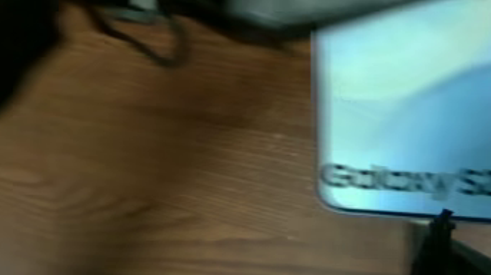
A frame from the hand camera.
Q: How far must the arm move sideways so the gripper is aligned with the phone? (Unit: mm) Use a full sentence.
A: The side offset from the fingertips to the phone works out to 86mm right.
Q: Ignoring left-right and up-down, how far ahead of the fingers along the gripper's axis is the phone? (Unit: mm) Use a full sentence.
A: The forward distance from the fingertips along the gripper's axis to the phone is 82mm.
Q: by how far is the phone above or below the gripper axis in the wrist cam image
(Unit: mm) Use a full sentence.
A: For the arm to point straight at the phone, its up/down shift in the gripper's own frame is 6mm up.
